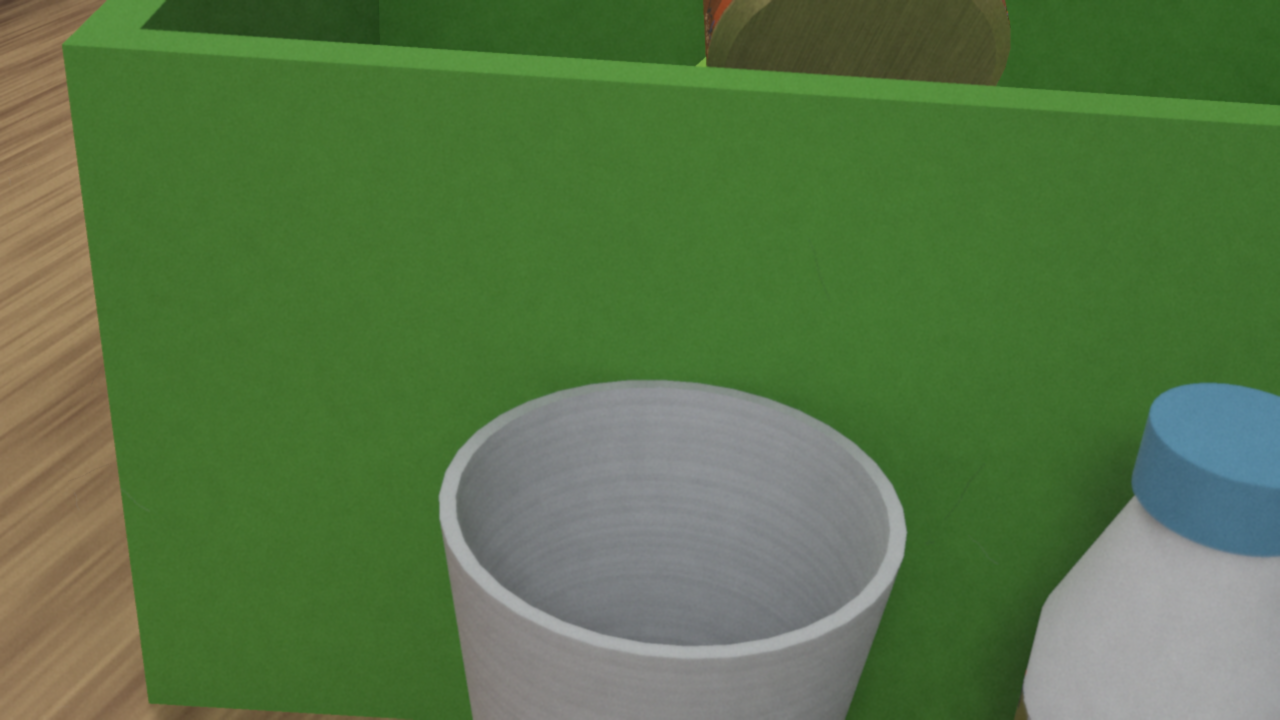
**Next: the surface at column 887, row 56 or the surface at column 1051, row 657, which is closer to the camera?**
the surface at column 1051, row 657

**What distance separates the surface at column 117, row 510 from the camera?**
about 45.3 cm

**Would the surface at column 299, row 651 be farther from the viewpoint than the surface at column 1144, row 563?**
yes

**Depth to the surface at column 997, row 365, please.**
about 33.2 cm

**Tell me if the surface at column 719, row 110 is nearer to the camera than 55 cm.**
yes

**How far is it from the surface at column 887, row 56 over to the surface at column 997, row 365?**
about 8.8 cm

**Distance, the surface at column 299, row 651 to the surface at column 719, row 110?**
about 17.1 cm

